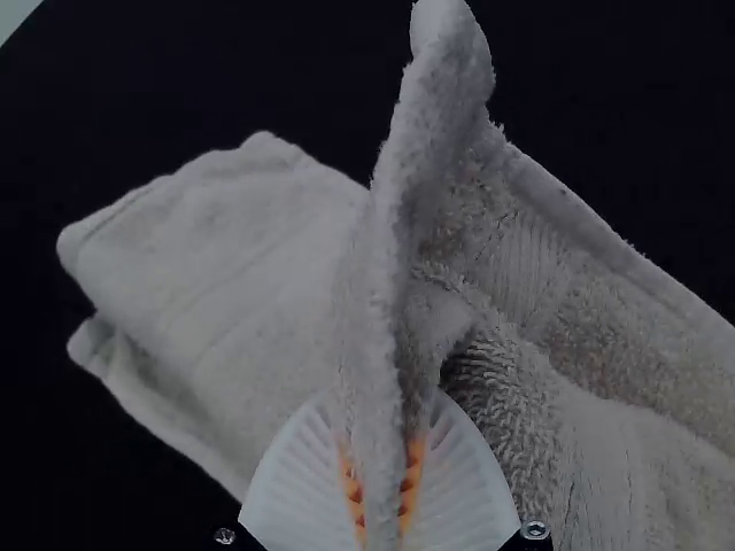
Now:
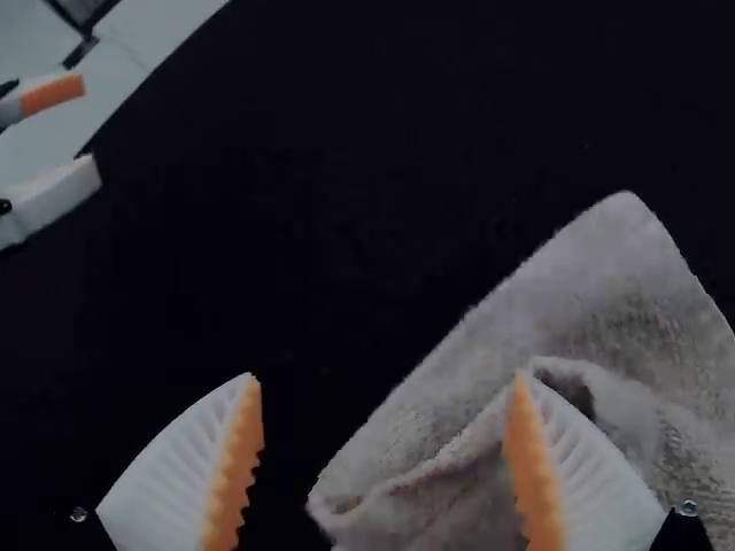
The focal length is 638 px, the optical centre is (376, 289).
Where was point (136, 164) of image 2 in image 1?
out of view
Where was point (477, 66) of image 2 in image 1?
out of view
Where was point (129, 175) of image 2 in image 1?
out of view
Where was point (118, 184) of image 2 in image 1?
out of view
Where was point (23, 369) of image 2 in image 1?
out of view
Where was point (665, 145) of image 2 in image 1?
out of view
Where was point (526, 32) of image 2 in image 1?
out of view
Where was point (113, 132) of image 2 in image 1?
out of view
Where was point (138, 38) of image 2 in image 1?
out of view
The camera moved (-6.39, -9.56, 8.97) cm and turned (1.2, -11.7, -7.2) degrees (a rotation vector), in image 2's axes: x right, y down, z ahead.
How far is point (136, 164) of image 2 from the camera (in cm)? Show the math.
In image 1: out of view, so can't triangulate
Estimated depth ≈ 38.0 cm
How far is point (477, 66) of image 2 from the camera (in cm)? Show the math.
In image 1: out of view, so can't triangulate
Estimated depth ≈ 30.1 cm
